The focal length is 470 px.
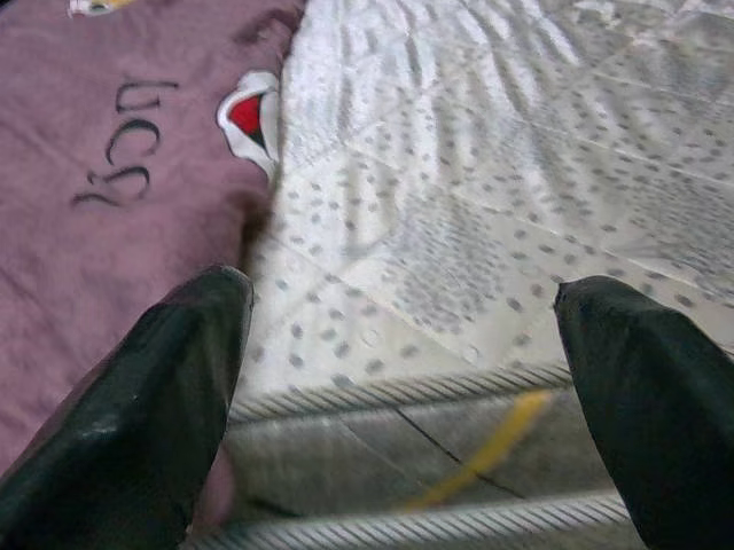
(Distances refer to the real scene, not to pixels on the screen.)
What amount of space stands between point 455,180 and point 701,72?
0.250 meters

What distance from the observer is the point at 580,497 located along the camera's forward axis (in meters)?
0.222

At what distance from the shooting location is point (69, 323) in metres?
0.194

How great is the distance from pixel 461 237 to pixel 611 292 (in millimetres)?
184

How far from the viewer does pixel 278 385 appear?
21.1 centimetres

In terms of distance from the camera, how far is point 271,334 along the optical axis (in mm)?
231

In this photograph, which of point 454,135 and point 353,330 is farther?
point 454,135

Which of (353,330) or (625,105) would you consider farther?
(625,105)

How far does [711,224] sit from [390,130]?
0.216m

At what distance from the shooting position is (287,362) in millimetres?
219

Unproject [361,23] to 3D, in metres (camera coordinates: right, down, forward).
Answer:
(-0.009, -0.272, 0.514)

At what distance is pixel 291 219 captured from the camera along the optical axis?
29.3 centimetres

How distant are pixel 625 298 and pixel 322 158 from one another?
0.918 ft

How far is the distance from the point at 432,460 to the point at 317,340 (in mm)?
76

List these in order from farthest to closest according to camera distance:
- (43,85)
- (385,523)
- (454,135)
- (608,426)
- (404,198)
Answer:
(43,85) > (454,135) > (404,198) > (385,523) > (608,426)

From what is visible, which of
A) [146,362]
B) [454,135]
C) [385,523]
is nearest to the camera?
[146,362]

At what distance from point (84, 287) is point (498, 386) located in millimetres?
186

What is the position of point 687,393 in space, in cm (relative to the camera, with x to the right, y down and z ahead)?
(4.2, 1.6, 6.2)

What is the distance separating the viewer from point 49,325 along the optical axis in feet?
0.644

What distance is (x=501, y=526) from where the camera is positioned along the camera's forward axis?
225 millimetres

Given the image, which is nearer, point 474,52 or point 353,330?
point 353,330

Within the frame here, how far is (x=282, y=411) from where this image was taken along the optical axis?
204 millimetres

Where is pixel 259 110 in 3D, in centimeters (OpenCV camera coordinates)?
(-8.1, -11.7, 34.4)
